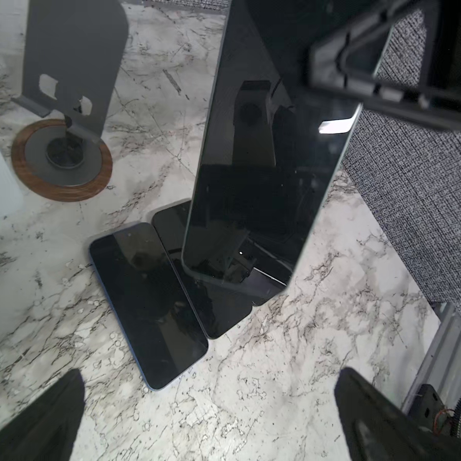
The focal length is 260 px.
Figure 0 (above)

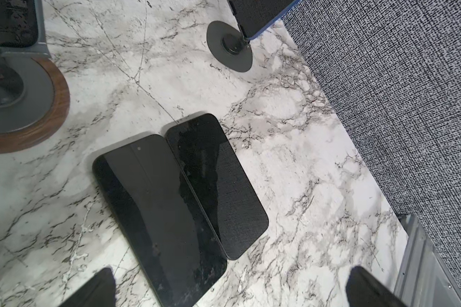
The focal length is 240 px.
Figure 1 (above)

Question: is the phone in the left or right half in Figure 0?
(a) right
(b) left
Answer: b

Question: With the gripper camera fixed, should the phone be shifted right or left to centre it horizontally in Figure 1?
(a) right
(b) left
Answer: a

